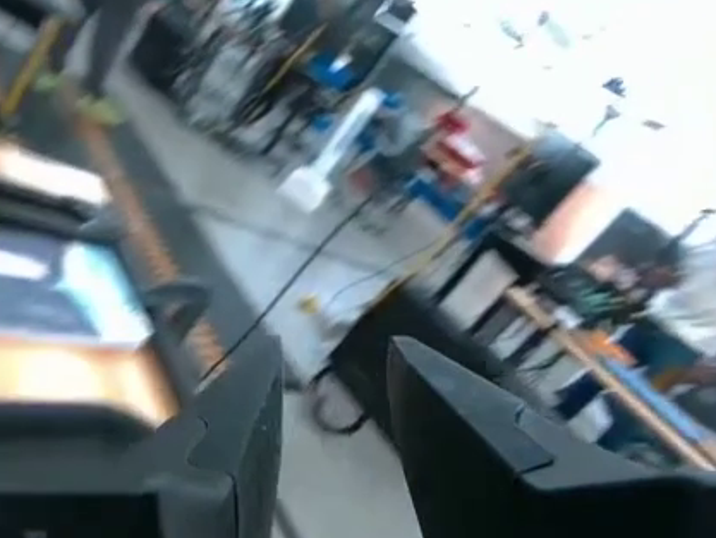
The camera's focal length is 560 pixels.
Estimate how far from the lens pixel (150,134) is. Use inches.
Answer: 138.5 in
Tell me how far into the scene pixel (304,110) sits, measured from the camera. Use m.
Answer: 4.484 m
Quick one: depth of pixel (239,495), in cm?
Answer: 6.2 cm
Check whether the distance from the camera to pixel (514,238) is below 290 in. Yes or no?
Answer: yes
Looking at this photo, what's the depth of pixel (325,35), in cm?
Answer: 427.8 cm
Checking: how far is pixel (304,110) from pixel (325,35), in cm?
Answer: 59.5 cm
